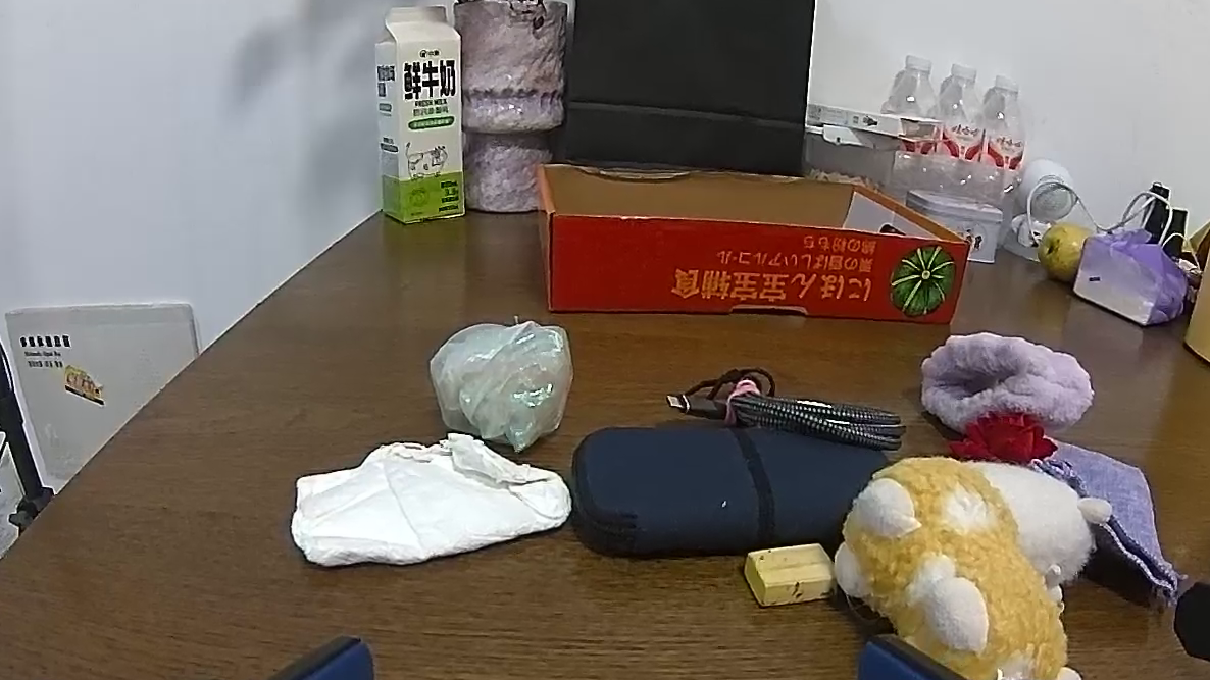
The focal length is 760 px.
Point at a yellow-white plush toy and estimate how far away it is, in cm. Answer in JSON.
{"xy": [958, 562], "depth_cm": 22.6}
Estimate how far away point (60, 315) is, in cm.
98.7
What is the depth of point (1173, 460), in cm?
40.0
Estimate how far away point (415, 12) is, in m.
0.685
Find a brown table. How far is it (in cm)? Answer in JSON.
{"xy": [213, 592], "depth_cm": 26.5}
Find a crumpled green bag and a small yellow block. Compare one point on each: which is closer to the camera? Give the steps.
Crumpled green bag: pixel (504, 383), depth ≈ 33.5 cm
Small yellow block: pixel (790, 574), depth ≈ 27.8 cm
Depths: 27.8 < 33.5
Closer: small yellow block
